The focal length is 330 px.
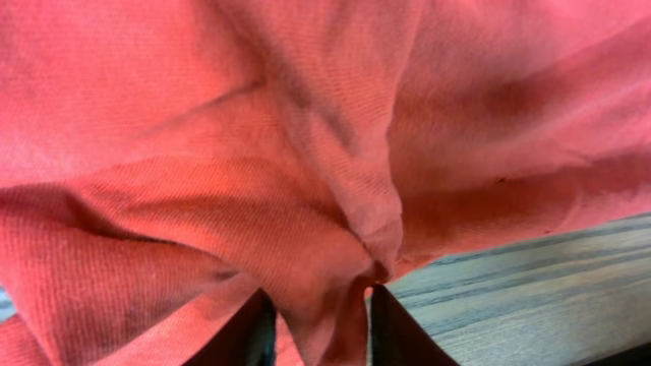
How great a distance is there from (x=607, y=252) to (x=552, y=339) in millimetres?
66

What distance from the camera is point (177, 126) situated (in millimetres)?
65

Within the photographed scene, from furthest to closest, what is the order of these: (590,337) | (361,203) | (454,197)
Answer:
(590,337) → (454,197) → (361,203)

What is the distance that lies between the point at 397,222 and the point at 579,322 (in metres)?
0.183

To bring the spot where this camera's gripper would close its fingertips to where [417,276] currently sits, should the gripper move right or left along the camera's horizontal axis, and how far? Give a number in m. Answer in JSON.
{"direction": "right", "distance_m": 0.037}

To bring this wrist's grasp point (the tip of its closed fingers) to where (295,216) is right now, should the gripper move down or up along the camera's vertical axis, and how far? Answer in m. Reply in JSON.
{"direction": "up", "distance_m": 0.025}

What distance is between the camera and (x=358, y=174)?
77mm

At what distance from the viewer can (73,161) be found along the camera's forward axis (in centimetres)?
6.1

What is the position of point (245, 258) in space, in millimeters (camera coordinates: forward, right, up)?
(81, -20, -18)

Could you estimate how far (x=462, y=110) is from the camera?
0.303 ft

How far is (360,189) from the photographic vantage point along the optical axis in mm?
80

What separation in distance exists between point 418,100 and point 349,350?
0.262 ft

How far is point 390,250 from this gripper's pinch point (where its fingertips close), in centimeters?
2.5

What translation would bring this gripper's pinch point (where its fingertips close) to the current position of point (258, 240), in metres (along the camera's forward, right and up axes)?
(-0.014, -0.016, 0.020)

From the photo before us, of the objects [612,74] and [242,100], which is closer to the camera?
[242,100]

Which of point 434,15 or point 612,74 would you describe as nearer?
point 434,15

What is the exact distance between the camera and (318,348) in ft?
0.333

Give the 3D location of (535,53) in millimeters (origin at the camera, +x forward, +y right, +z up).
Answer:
(90, 58, 36)

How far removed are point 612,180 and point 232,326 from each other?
0.138 meters

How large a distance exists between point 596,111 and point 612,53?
0.018 metres

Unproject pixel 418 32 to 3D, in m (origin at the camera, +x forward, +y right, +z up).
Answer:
(0.074, 0.021, 0.034)

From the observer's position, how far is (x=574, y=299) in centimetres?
18.1

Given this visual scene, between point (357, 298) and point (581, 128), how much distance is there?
9.6 cm

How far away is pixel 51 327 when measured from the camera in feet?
0.218

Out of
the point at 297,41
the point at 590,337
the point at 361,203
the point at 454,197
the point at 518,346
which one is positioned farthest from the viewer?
the point at 590,337

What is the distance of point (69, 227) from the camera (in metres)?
0.067

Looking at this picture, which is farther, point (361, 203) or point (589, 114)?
point (589, 114)
